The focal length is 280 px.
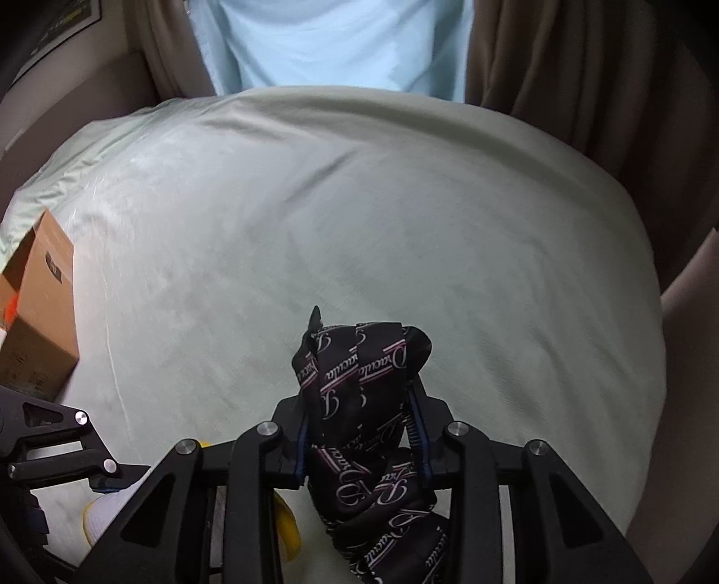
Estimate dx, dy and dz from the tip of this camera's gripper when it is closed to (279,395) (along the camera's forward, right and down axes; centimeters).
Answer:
(1.7, -4.5, 1.4)

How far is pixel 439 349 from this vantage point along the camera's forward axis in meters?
0.154

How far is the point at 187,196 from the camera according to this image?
266 millimetres

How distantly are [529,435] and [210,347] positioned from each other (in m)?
0.202

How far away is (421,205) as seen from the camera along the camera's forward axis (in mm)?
221

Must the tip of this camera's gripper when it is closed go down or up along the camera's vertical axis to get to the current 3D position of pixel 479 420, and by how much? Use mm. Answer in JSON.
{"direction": "down", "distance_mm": 24}

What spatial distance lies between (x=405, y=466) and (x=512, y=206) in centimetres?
23.2

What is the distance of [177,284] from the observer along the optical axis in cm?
19.5

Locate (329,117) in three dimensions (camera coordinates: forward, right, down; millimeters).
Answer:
(324, -40, -267)

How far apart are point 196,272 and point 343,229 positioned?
0.127 metres

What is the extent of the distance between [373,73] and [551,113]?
47.7 cm

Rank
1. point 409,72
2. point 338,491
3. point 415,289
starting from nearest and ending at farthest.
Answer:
1. point 338,491
2. point 415,289
3. point 409,72

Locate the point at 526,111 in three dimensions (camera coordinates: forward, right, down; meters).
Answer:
(0.271, 0.245, -0.283)

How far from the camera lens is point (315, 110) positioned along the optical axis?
337mm

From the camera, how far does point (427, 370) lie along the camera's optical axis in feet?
0.485

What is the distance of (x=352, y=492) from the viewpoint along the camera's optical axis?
7.2cm

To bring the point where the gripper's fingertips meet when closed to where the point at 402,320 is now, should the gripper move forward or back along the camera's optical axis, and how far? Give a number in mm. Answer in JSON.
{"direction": "forward", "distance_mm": 36}

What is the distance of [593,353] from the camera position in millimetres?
137

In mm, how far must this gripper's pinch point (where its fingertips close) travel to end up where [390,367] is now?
41

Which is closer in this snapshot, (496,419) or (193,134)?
(496,419)

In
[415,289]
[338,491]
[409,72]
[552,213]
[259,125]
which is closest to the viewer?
[338,491]

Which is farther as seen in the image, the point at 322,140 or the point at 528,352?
the point at 322,140

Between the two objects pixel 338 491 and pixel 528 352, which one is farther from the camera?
pixel 528 352

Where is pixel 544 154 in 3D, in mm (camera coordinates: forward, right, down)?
(232, 218, -176)

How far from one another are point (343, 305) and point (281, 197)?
138 mm

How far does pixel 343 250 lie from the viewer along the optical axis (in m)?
0.199

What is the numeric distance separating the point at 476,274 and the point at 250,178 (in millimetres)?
250
